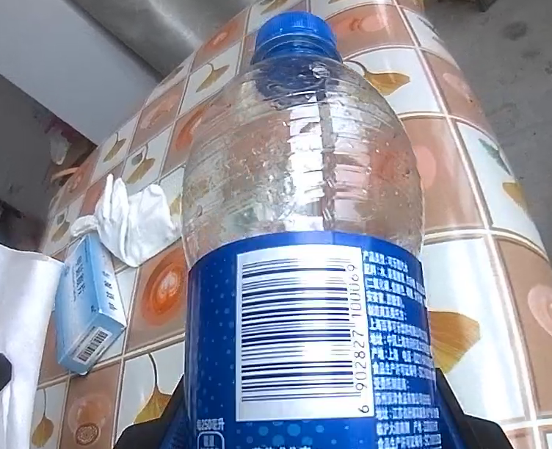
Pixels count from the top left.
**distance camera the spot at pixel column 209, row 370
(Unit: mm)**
92 mm.

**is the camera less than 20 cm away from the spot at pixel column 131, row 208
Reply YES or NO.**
NO.

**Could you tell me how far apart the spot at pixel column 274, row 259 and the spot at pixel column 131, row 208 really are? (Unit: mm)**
382 mm.

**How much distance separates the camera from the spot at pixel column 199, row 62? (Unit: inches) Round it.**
25 in.

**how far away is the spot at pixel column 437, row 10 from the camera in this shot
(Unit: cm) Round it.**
119 cm.

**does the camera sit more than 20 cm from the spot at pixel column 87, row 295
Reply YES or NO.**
YES.

